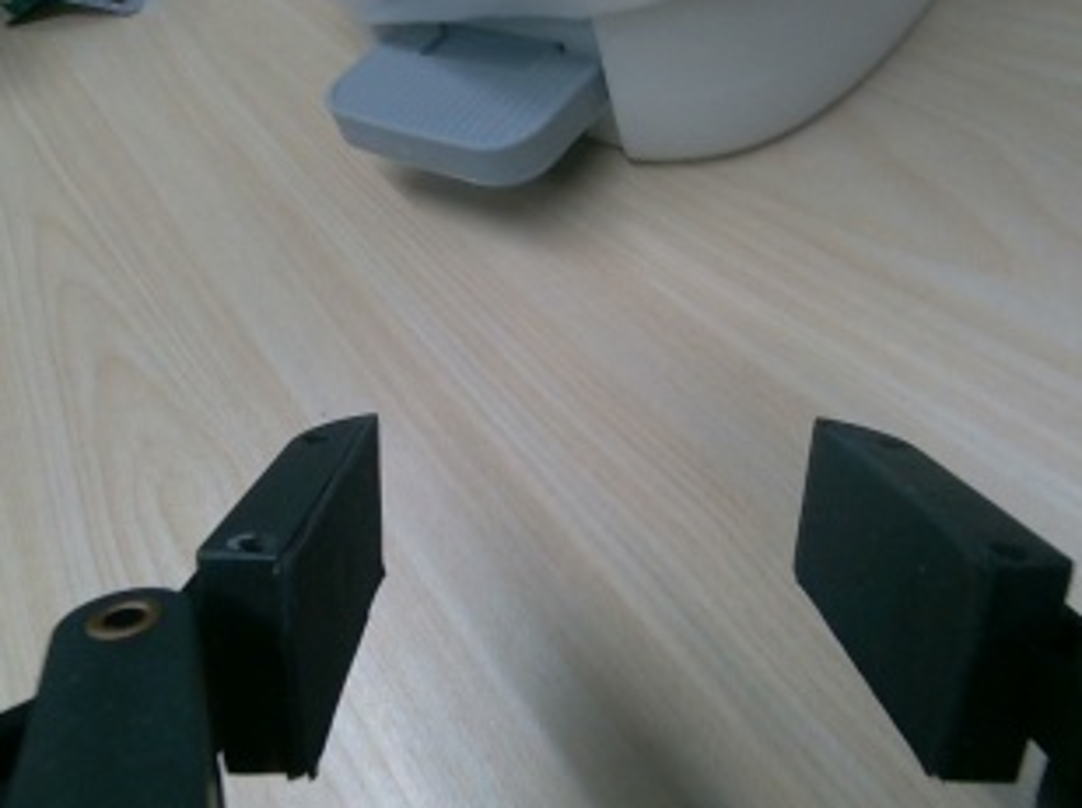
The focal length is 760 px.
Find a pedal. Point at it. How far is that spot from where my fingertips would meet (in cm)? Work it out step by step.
Where the fingertips would meet: at (576, 471), depth ≈ 11.2 cm
Pedal: at (467, 99), depth ≈ 17.5 cm
Forward = object depth − fingertip depth = 17.5 − 11.2 = 6.3 cm
Right of the fingertips ≈ -2.0 cm
Down from the fingertips ≈ -8.1 cm
Distance = √(forward² + right² + down²) = √(6.3² + (-2.0)² + (-8.1)²) = 10.5 cm
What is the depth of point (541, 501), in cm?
14.9
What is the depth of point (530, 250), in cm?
18.5
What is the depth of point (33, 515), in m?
0.18
